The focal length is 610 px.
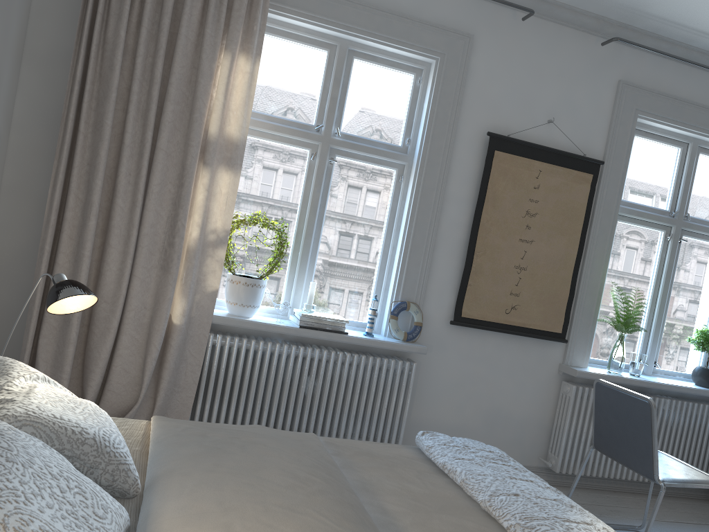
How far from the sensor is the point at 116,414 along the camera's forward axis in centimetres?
292

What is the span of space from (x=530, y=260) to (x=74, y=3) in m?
2.79

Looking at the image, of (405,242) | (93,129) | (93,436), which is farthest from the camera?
(405,242)

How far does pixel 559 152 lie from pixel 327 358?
1.84m

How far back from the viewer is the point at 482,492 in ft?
5.55

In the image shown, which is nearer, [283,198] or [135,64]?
[135,64]

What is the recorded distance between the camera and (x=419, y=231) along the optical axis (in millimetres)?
3508

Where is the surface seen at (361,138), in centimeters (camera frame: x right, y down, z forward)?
(4, -79, 350)

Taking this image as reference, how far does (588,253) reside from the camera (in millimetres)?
3791

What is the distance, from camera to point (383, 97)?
354cm

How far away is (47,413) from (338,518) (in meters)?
0.67

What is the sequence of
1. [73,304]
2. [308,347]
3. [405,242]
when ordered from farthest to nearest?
[405,242], [308,347], [73,304]

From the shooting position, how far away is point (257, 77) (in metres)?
3.02

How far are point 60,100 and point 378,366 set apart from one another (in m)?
2.11

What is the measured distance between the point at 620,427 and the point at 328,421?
4.81 feet

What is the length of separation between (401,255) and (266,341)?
90 cm

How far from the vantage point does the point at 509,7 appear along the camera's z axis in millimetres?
3554

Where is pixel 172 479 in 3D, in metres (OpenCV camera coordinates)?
(-0.42, 0.46, 1.41)

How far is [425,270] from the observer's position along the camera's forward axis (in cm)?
353

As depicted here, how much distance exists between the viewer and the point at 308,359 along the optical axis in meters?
3.27

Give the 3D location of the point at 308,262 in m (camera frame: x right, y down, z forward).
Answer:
(-0.26, -0.08, 3.46)

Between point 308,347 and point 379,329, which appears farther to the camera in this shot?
point 379,329

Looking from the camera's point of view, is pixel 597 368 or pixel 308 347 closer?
pixel 308 347
